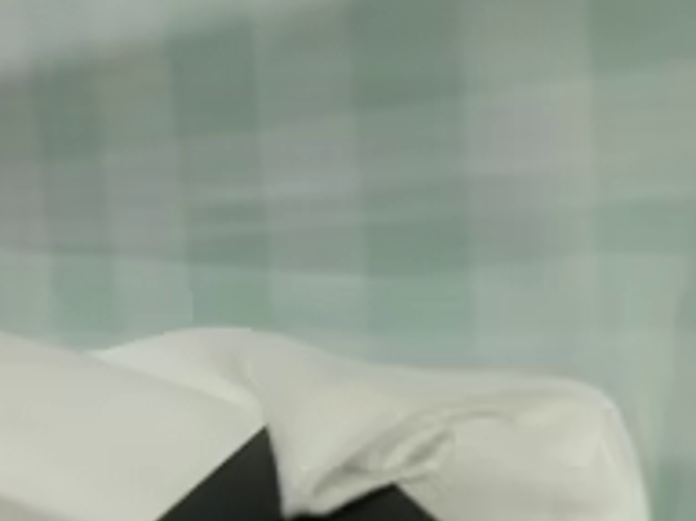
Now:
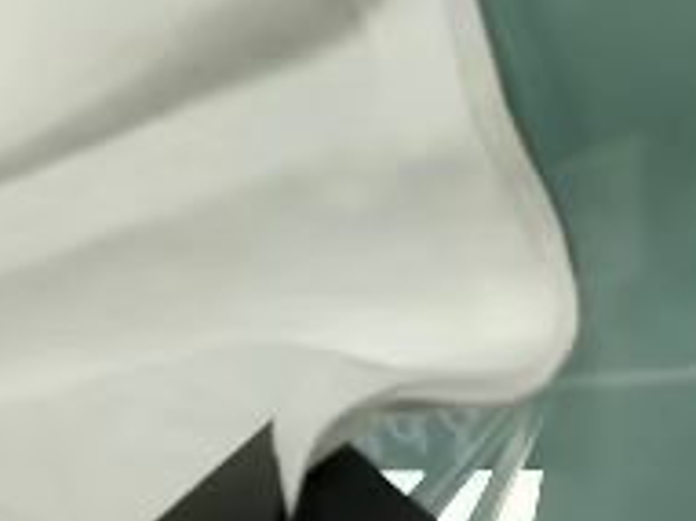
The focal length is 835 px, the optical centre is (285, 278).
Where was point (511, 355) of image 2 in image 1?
out of view
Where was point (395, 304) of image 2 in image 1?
out of view
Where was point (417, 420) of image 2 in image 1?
out of view
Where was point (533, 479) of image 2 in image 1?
out of view
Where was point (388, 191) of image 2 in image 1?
out of view
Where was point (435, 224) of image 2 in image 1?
out of view
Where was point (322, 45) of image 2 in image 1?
out of view
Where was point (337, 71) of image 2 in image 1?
out of view
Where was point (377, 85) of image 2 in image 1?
out of view
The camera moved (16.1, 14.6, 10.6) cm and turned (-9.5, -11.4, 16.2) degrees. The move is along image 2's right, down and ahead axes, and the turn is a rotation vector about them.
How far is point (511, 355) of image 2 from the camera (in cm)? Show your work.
Match in image 1: out of view, so can't triangulate
Depth by eye ≈ 20.1 cm
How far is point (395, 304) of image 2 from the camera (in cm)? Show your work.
Match in image 1: out of view, so can't triangulate
Depth by eye ≈ 22.1 cm
